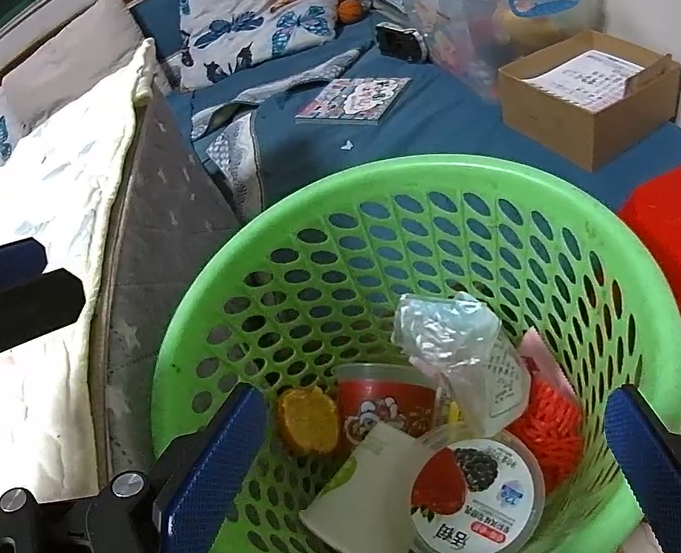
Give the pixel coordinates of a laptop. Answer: I don't see the laptop anywhere in the frame.
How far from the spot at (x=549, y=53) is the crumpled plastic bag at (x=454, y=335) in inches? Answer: Roughly 27.0 inches.
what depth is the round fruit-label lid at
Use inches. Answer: Maybe 9.0 inches.
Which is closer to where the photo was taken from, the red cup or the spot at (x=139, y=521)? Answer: The spot at (x=139, y=521) is nearer the lens.
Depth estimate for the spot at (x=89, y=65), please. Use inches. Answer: Approximately 52.2 inches.
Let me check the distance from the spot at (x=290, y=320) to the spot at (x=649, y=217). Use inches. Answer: Roughly 14.9 inches.
